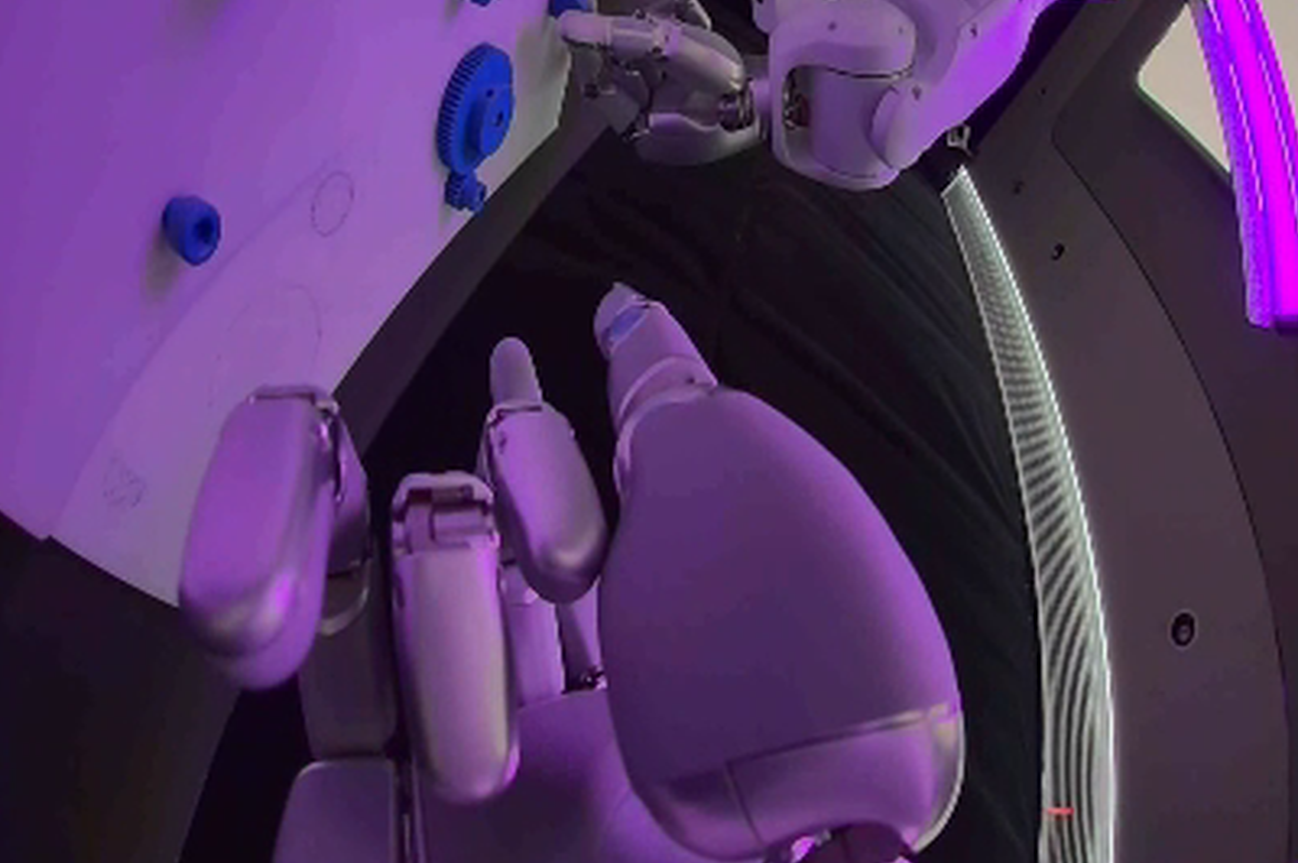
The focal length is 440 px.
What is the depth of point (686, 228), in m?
1.031
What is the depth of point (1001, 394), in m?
1.378
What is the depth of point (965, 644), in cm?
79.5
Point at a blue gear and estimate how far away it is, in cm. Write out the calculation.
Pixel: (481, 92)
Edge pixels: (455, 206), (490, 48)
Size in pixels = sqrt((490 - 455)^2 + (206 - 48)^2) = 162 px
Physical size ≈ 7.6 cm
Distance from the camera = focal length * physical size / size in pixels = 440 * 7.6 / 162 = 20.6 cm
